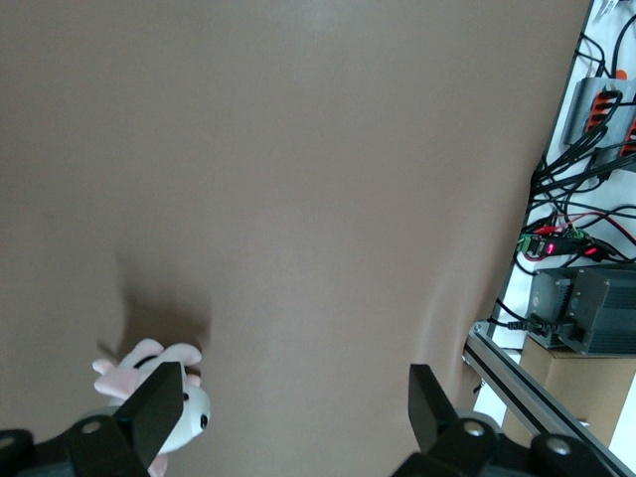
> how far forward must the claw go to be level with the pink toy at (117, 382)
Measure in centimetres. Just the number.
26.2
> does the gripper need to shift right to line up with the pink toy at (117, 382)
no
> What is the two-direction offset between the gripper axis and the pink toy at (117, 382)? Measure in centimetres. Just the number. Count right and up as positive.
[-22.2, -12.0]
